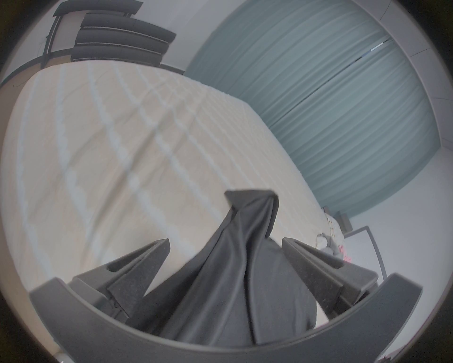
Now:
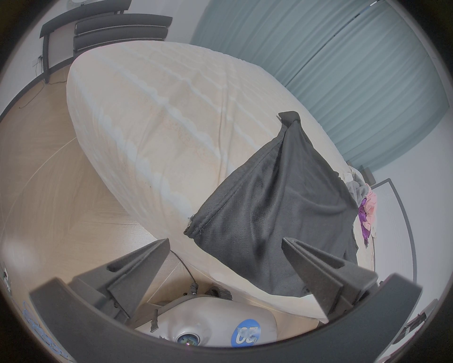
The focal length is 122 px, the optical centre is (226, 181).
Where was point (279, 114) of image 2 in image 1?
[228, 193]
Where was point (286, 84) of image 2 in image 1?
[271, 124]
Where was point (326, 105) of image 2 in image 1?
[309, 151]
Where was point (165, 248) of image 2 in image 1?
on the gripper
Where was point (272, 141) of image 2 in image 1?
[175, 278]
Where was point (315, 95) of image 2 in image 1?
[299, 139]
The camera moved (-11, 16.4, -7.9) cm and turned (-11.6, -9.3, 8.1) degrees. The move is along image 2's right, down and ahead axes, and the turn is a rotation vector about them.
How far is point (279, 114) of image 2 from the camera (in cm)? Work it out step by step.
Match in image 1: (228, 193)
Lens distortion: too large to triangulate
Depth by eye ≈ 30.4 cm
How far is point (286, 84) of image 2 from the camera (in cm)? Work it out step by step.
Match in image 1: (271, 124)
Lens distortion: too large to triangulate
Depth by eye ≈ 113.1 cm
